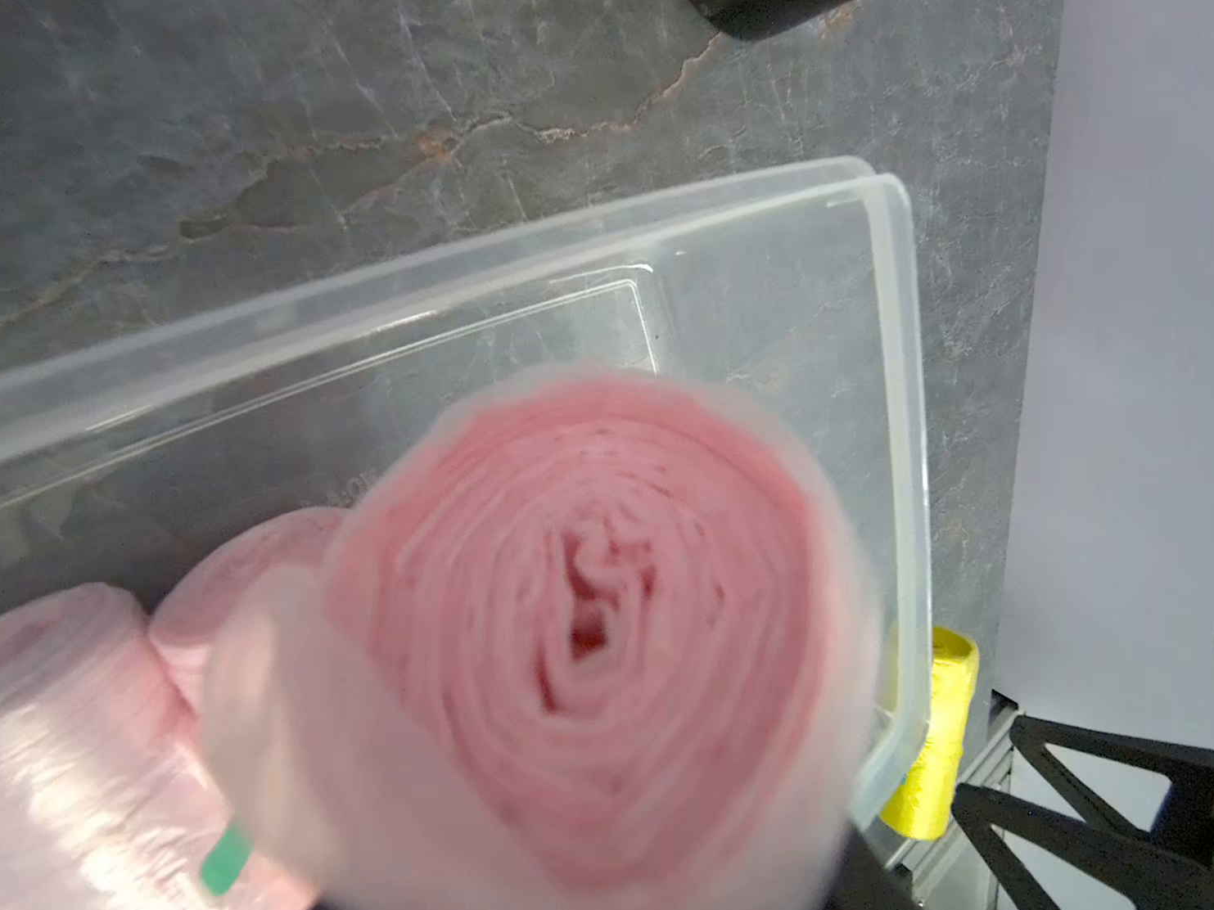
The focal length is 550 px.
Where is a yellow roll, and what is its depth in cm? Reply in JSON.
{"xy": [919, 804], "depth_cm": 36.1}
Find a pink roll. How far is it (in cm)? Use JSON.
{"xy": [292, 538], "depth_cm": 13.7}
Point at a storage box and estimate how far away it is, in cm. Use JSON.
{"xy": [84, 467], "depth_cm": 13.3}
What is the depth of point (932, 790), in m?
0.36
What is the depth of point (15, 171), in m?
0.12
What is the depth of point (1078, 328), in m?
0.42
